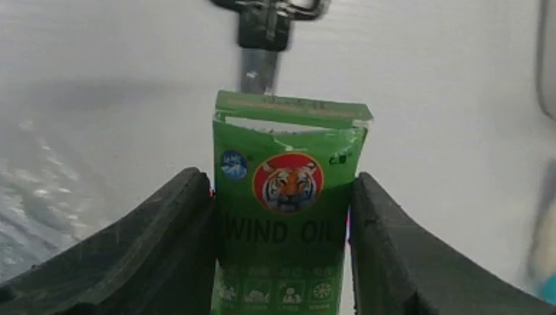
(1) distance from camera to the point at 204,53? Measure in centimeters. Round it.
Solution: 26 centimeters.
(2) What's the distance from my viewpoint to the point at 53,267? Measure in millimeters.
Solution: 89 millimeters.
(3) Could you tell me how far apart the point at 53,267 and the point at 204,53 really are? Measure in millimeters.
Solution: 178 millimeters.
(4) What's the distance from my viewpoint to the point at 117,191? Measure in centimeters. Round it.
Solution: 25 centimeters.
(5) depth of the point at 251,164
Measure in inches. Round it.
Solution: 5 inches.
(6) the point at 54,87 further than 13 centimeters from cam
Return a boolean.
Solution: True
